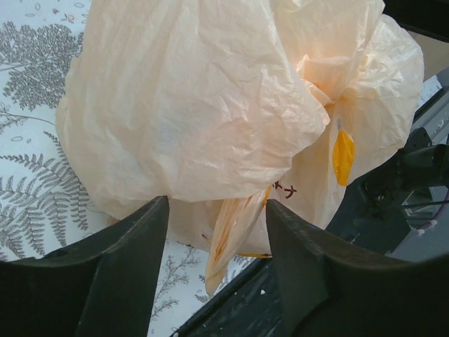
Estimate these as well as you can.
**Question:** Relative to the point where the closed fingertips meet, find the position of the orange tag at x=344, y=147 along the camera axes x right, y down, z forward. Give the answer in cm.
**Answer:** (7.0, -3.1, 0.2)

